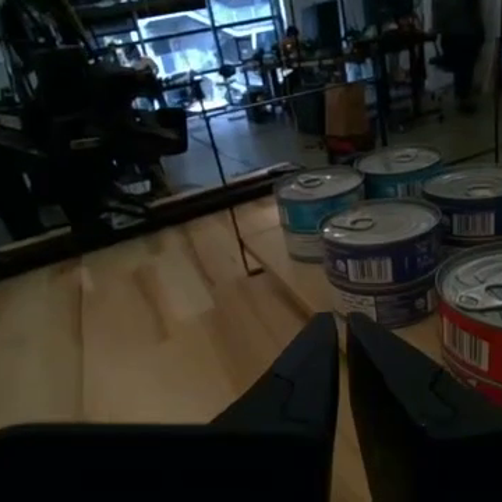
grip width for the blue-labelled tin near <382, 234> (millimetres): 77
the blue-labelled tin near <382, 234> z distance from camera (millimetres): 300
